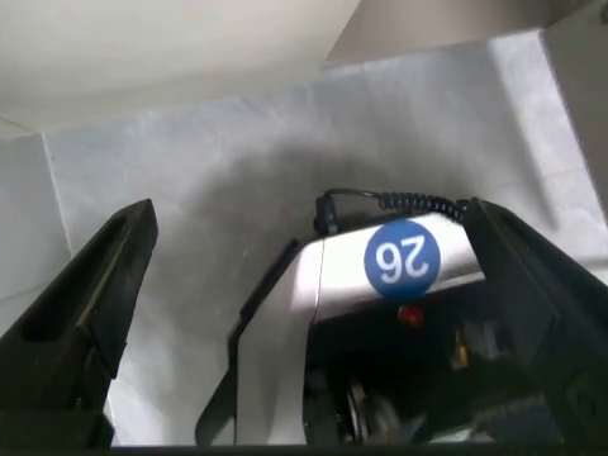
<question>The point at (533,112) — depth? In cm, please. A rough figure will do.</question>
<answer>80 centimetres</answer>
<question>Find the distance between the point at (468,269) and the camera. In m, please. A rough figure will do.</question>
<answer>0.53 metres</answer>
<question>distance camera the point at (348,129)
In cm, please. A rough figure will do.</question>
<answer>73 centimetres</answer>
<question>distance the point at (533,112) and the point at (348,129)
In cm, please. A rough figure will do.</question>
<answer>36 centimetres</answer>
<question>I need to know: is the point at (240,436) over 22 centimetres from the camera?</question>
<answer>Yes</answer>
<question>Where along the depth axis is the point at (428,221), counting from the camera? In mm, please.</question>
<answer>513 millimetres</answer>
